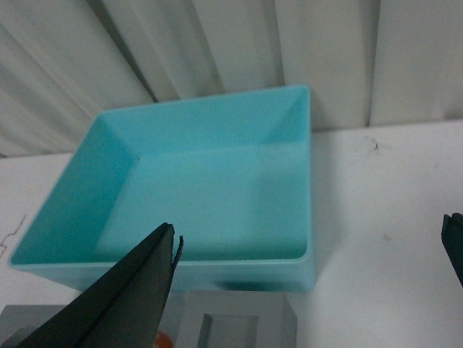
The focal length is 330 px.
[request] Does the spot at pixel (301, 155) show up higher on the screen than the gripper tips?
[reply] Yes.
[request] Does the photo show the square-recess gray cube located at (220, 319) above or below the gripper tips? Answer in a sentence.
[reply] In the photo, the square-recess gray cube located at (220, 319) is below the gripper tips.
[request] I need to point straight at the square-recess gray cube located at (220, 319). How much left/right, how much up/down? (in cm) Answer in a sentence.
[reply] Centering the claw on the square-recess gray cube located at (220, 319) means moving it 5.1 cm to the left and 20.7 cm down.
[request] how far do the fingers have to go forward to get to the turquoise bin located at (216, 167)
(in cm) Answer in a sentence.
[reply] The axial distance from the jaws to the turquoise bin is 35.0 cm.
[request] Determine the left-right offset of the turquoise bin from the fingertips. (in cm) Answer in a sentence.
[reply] The sideways correction needed to align the end effector with the turquoise bin is 8.8 cm to the left.
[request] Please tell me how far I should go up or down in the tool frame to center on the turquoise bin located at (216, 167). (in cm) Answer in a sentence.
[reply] The gripper's vertical error to the turquoise bin located at (216, 167), expressed in its own frame, is 20.5 cm down.
